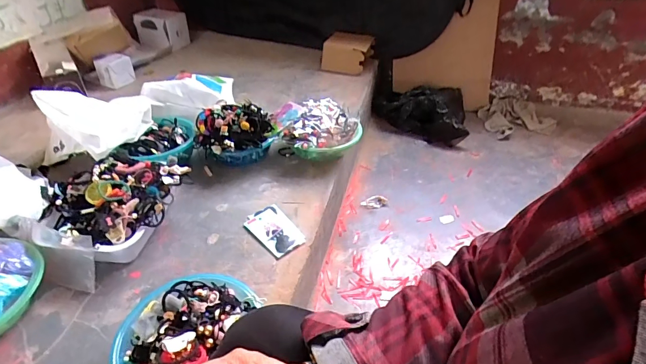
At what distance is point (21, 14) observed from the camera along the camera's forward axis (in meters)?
1.370

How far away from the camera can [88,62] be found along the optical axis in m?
1.495

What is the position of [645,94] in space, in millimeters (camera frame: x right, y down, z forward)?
(1450, -391, 1704)

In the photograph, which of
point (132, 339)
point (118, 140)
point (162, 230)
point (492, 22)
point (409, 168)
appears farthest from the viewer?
point (492, 22)

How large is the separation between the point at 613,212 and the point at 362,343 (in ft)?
0.707

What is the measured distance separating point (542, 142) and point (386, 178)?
29.20 inches

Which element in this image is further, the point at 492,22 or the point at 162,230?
the point at 492,22

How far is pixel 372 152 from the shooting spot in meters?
1.461

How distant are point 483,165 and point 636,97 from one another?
905 millimetres

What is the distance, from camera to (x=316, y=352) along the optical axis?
1.053 ft

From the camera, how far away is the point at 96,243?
2.359 ft

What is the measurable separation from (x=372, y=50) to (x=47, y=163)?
4.111 feet

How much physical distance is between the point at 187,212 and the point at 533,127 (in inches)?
58.16

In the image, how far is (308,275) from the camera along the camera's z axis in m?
0.825

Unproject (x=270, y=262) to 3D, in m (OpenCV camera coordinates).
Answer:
(-0.111, 0.168, 0.794)

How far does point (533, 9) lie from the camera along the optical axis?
5.277ft

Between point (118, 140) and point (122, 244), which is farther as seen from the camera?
point (118, 140)

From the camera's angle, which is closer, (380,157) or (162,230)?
(162,230)

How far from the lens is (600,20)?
1.620 metres

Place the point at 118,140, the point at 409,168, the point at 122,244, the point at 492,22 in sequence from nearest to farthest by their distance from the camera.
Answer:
the point at 122,244 → the point at 118,140 → the point at 409,168 → the point at 492,22

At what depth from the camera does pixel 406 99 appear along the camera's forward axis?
5.182 ft

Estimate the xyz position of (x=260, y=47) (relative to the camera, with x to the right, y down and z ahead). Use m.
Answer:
(-0.313, -0.679, 1.913)

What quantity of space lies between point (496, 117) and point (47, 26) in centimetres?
191.7
